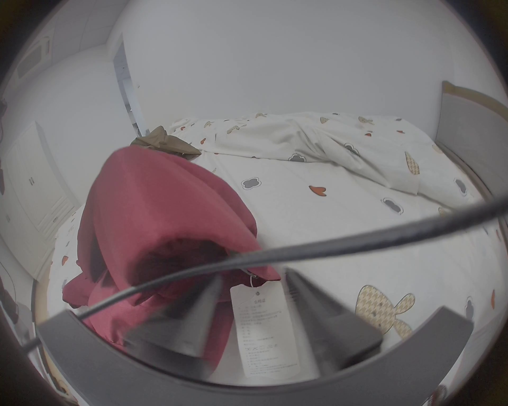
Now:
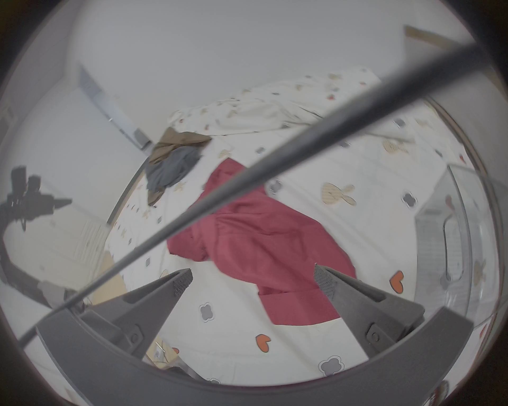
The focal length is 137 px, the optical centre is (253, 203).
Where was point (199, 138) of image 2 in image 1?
[186, 148]
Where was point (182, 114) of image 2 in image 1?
[187, 122]
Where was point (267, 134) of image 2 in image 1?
[269, 163]
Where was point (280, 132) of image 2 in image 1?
[288, 164]
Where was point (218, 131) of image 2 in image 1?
[212, 148]
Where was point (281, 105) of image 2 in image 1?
[300, 127]
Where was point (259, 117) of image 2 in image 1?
[265, 138]
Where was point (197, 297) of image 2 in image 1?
out of view
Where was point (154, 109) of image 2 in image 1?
[166, 110]
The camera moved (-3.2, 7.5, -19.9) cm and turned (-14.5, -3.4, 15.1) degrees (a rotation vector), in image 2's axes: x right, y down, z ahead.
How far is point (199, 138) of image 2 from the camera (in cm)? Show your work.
Match in image 1: (186, 148)
Lens distortion: too large to triangulate
Depth ≈ 68.6 cm
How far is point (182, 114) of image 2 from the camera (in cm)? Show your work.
Match in image 1: (187, 122)
Lens distortion: too large to triangulate
Depth ≈ 102.7 cm
